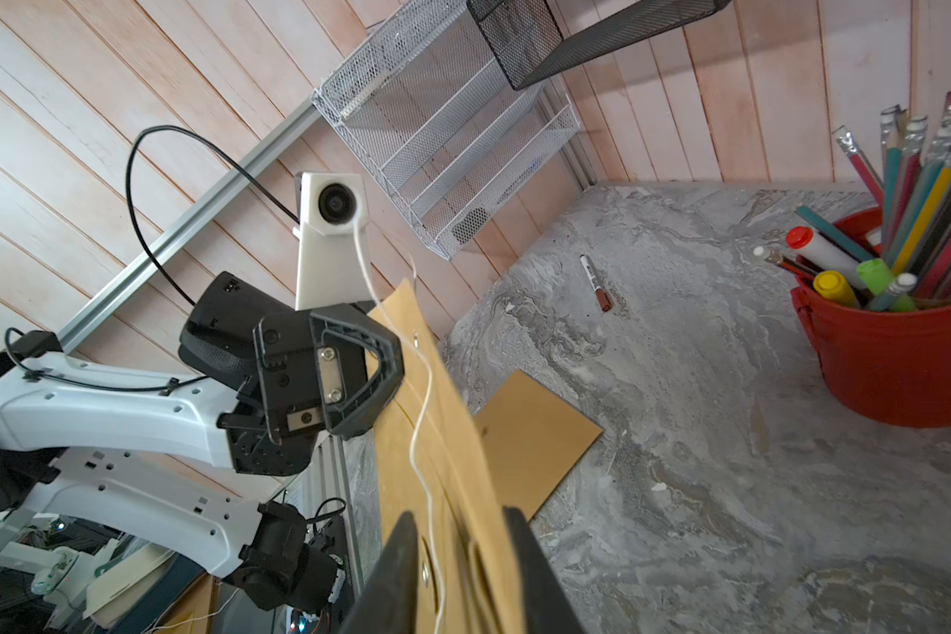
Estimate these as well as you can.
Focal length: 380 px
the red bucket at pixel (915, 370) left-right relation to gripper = Right
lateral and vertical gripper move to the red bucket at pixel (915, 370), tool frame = 0.286 metres to the right / 0.050 metres down
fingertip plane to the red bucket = 0.142 metres
